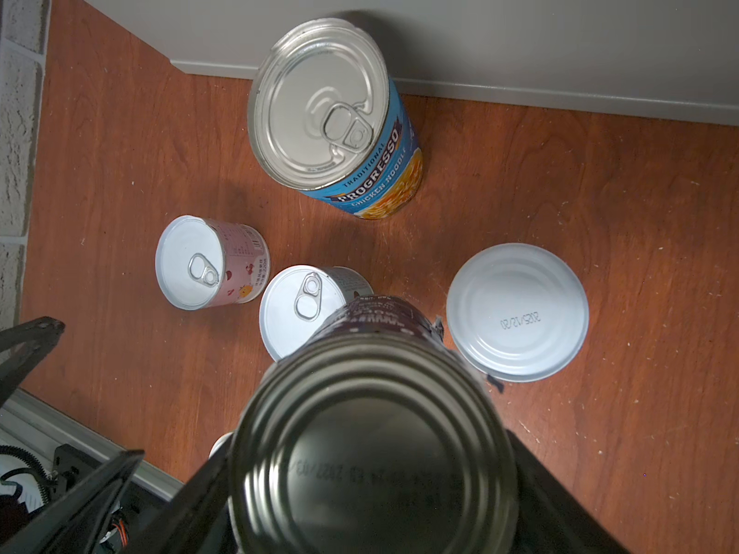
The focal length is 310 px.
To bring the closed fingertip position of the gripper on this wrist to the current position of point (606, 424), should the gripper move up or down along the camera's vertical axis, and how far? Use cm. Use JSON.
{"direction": "down", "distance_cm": 4.8}

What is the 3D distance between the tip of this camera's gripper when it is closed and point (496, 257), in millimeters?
129

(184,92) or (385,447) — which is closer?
(385,447)

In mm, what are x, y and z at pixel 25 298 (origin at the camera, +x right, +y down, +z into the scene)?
(-498, 30, 448)

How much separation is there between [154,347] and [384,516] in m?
0.384

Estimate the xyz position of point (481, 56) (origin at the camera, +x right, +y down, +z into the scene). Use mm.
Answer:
(70, -130, 193)

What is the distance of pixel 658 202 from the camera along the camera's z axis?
20.7cm

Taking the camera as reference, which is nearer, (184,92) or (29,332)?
(29,332)

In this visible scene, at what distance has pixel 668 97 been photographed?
0.186 metres

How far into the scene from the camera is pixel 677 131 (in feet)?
0.667

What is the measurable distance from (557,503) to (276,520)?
0.209 ft

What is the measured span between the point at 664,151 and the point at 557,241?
8.2 cm

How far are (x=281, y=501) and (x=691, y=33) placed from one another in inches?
9.42

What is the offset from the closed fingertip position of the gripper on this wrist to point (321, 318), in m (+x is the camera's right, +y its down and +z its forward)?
(-0.034, -0.021, 0.129)

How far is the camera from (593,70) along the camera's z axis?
0.180 m

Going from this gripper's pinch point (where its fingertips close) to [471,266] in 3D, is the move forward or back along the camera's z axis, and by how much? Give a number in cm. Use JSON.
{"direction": "forward", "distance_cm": 9.2}

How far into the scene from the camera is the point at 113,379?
0.388 metres

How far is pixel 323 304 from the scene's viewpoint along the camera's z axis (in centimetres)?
22.3

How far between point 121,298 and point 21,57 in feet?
1.331

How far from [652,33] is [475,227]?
5.24 inches

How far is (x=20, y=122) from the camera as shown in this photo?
469 mm

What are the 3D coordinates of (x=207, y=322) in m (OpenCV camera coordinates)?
(-0.175, 0.046, 0.337)

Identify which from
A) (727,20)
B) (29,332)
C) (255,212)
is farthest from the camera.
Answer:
(255,212)

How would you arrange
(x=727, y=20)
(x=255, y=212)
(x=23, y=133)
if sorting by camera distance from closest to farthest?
(x=727, y=20) < (x=255, y=212) < (x=23, y=133)

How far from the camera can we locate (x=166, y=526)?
2.48 inches

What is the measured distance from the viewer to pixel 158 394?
14.29 inches

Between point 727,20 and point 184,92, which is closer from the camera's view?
point 727,20
